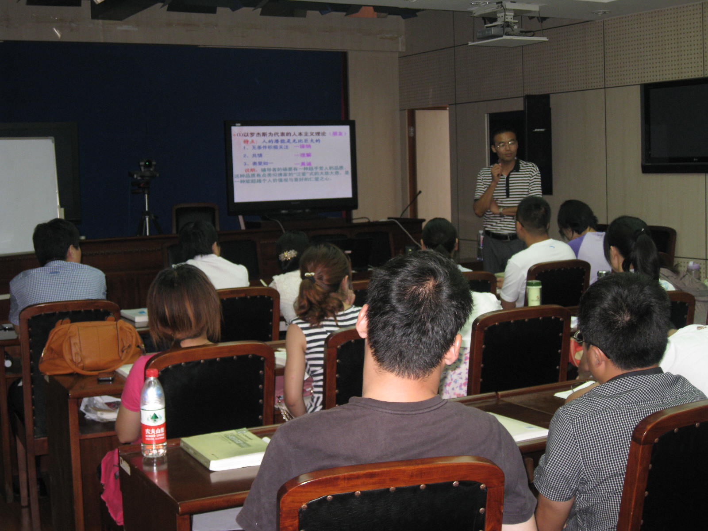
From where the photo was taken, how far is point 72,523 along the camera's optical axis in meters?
2.79

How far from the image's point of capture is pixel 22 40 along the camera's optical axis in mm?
7320

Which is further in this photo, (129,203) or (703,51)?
(129,203)

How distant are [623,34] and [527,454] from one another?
16.6 feet

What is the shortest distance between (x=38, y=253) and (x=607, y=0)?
14.5 feet

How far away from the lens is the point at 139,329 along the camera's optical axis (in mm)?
3432

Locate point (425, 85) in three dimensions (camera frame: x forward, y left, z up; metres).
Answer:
(8.73, -0.84, 2.12)

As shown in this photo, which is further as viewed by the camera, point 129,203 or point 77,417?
point 129,203

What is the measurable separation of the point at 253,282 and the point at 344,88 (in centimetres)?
532

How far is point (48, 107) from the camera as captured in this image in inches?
302

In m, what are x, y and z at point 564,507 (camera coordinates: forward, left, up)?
(1.57, -0.45, -0.51)

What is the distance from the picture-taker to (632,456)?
1370mm

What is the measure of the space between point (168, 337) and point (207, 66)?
6807 millimetres

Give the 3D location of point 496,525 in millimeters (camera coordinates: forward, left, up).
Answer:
(1158, -222, -405)

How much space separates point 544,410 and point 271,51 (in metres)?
7.53

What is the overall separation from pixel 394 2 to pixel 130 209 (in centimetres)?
417

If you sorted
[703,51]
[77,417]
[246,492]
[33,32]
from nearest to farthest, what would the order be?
[246,492] < [77,417] < [703,51] < [33,32]

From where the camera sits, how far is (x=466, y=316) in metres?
1.30

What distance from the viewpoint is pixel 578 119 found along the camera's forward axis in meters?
6.87

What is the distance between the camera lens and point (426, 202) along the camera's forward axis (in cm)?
943

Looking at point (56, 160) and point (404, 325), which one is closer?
point (404, 325)

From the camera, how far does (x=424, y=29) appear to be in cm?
867

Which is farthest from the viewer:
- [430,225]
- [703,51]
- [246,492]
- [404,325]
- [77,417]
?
[703,51]
